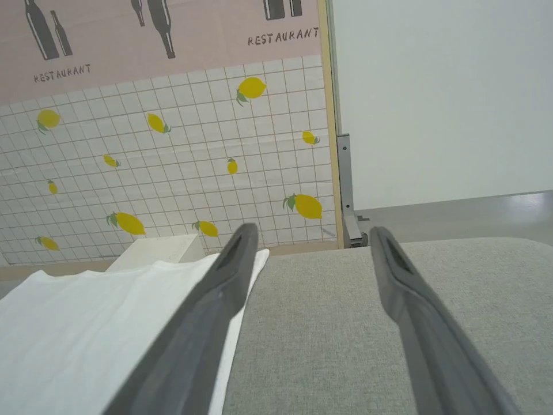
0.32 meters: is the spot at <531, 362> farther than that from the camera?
No
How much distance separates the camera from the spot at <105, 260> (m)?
1.083 meters.
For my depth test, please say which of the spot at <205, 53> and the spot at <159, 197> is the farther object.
That would be the spot at <159, 197>.
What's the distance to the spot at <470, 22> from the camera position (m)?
That's 0.751 meters.
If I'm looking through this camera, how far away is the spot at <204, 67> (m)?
Approximately 0.739 meters.
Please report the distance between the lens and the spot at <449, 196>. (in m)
I'd estimate 0.994 meters.
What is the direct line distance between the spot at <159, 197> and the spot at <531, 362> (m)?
About 0.937 meters apart.
